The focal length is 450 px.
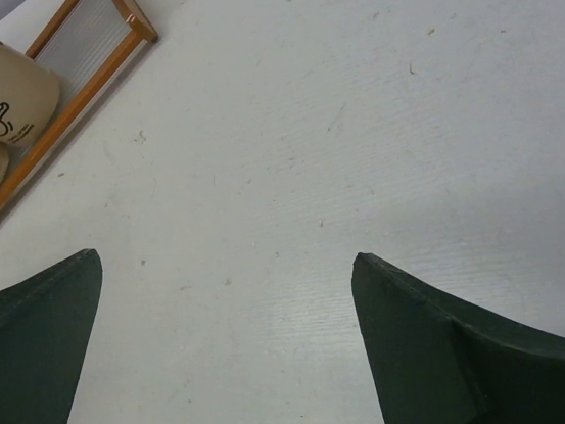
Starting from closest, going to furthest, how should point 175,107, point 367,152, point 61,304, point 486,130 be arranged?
point 61,304 < point 486,130 < point 367,152 < point 175,107

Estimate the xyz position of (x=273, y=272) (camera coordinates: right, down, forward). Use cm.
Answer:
(-0.7, 4.2, 30.9)

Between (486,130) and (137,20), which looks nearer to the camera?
(486,130)

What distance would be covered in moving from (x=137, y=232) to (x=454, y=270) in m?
0.261

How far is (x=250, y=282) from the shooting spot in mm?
316

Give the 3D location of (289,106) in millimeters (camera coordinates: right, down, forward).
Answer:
(5, -81, 343)

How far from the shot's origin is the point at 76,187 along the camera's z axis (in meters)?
0.453

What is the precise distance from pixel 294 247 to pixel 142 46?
30.1cm

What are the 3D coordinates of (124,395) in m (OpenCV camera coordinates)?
(-0.127, 0.147, 0.343)

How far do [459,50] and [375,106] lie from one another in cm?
6.0

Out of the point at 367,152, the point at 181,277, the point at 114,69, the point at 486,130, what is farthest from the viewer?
the point at 114,69

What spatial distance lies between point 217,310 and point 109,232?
0.499 ft

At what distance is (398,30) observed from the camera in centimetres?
31.5

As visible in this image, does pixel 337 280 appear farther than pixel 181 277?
No

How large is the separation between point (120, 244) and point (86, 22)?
11.80 inches

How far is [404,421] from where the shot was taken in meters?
0.109

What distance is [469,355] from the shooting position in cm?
8.0

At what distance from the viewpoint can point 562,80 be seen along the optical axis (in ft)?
0.838

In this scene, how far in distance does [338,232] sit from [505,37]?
154 millimetres

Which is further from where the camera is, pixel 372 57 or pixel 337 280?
pixel 372 57

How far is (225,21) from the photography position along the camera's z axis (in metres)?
0.407

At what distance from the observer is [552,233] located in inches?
9.37

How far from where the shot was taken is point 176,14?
1.471ft
